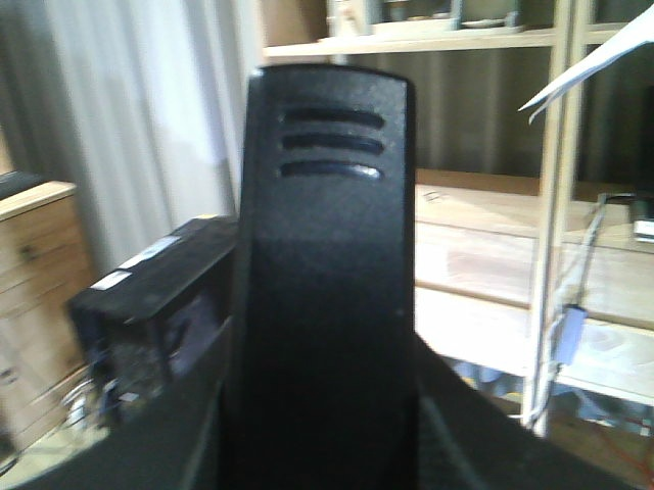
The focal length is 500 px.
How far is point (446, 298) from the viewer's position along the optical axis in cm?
108.6

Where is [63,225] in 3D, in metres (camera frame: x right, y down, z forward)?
(-0.777, 0.008, 1.567)

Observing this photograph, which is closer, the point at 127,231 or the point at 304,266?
the point at 304,266

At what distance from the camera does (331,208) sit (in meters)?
0.091

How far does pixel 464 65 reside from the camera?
1228 millimetres

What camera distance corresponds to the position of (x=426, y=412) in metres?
0.079

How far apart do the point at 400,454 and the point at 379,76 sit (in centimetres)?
6.7

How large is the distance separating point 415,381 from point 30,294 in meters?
1.680

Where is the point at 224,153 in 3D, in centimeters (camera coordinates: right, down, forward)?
(-31.0, -23.6, 172.2)

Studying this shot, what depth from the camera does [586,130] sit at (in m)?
1.177

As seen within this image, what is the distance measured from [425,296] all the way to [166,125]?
3.738 feet

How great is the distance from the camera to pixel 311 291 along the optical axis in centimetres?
8.7

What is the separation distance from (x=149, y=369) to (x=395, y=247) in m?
1.209

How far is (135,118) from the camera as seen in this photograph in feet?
6.090

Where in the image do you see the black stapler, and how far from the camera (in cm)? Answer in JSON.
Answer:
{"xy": [327, 226], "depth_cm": 9.0}

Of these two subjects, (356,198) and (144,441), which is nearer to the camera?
(144,441)

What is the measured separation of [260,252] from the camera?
0.088m

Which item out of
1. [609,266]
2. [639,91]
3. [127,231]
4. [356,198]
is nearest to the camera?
[356,198]
